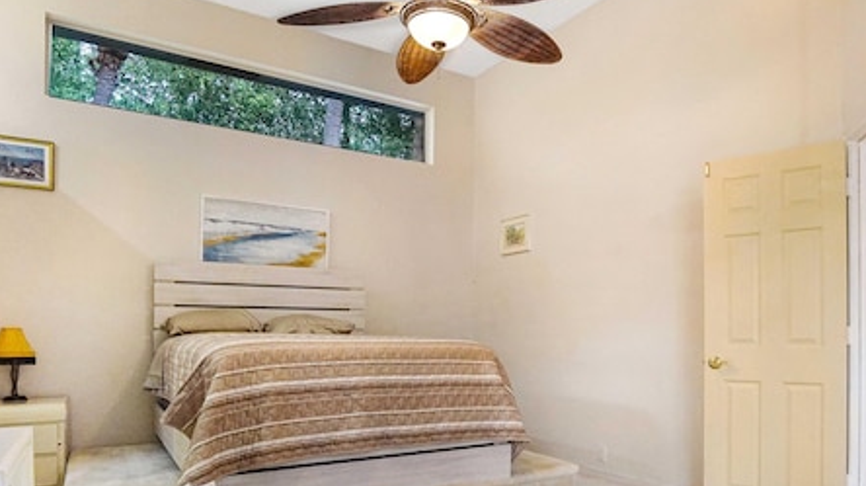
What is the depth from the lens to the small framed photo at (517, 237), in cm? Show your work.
Edge pixels: (515, 216), (515, 254)
Actual size parallel to the image plane ≈ 34.0 cm
Size in pixels = 254 − 216 = 38 px
Focal length ≈ 580 px
Depth = focal length × actual size ÷ size in pixels = 580 × 34.0 ÷ 38 = 518.9 cm
